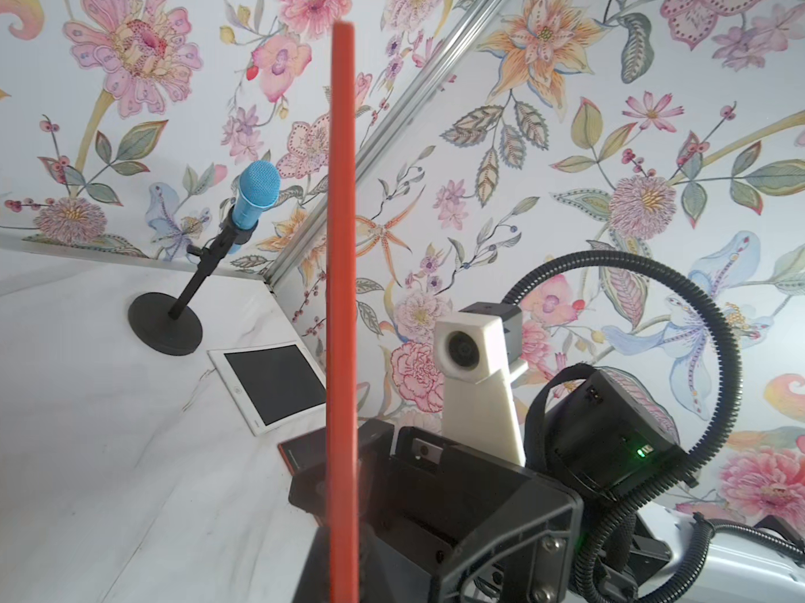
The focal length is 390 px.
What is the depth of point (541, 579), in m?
0.149
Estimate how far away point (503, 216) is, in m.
0.741
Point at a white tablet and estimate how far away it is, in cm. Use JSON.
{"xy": [273, 377], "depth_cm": 70.5}
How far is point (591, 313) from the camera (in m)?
0.673
